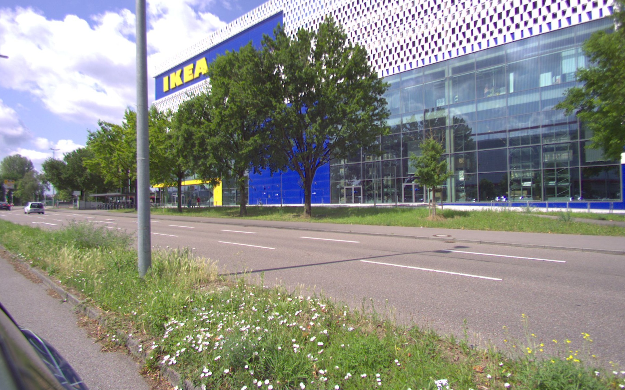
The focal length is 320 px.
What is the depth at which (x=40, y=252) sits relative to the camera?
25.5ft

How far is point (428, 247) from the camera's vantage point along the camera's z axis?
37.8 feet

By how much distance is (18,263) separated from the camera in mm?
7623

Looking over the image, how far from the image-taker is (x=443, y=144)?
19902mm

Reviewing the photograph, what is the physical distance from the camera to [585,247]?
35.2 feet

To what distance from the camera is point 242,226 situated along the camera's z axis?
73.9 feet

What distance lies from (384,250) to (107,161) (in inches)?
1716

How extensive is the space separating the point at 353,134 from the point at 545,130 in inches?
785

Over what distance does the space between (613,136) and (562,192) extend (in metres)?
13.4

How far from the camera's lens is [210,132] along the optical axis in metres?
27.9

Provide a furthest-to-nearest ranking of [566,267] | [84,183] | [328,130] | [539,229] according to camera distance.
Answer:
1. [84,183]
2. [328,130]
3. [539,229]
4. [566,267]

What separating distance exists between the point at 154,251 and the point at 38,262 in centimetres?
301

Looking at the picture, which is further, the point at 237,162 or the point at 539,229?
the point at 237,162

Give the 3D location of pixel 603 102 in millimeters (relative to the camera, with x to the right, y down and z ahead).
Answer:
(15084, -4518, 16562)

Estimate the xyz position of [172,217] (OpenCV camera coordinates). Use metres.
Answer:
(-14.60, 2.50, 34.94)

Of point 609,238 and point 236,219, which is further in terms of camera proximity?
point 236,219

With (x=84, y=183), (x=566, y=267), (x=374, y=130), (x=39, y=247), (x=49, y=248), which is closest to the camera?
(x=566, y=267)

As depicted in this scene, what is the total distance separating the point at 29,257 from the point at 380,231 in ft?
46.4

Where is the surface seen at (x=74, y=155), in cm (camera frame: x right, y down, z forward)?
(-4472, -717, 6220)

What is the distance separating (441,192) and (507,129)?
1736 centimetres

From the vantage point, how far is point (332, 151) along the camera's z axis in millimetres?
23817

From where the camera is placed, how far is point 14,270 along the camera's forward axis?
7.22 metres
